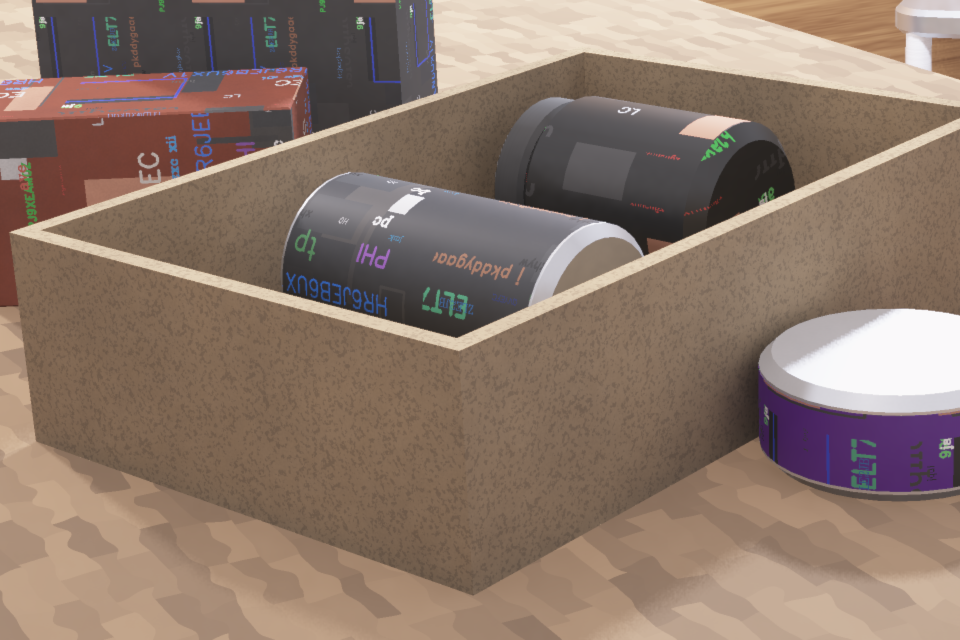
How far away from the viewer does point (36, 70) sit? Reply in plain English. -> Maybe 51.7 inches.
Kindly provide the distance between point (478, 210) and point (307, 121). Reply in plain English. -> About 7.4 inches, straight-line.
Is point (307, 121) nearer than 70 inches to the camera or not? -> yes
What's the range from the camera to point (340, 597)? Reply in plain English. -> I'd say 26.2 inches.
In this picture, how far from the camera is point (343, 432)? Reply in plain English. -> Close to 26.8 inches.
